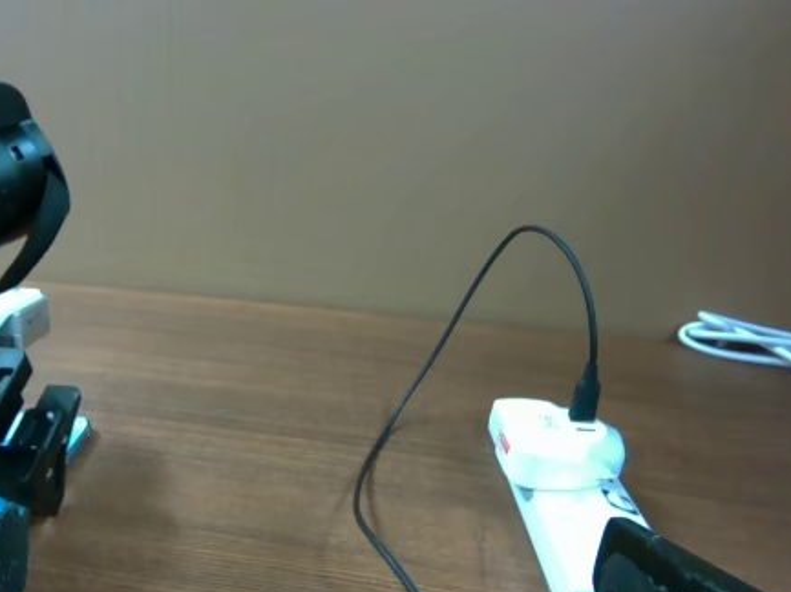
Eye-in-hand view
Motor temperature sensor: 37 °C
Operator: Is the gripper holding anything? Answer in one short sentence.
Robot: No, the gripper doesn't appear to be holding anything.
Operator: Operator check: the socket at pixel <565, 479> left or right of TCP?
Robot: right
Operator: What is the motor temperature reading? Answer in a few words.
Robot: 37 °C
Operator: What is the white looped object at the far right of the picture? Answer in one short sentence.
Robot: It is a coiled white cable.
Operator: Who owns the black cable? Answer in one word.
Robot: Unknown
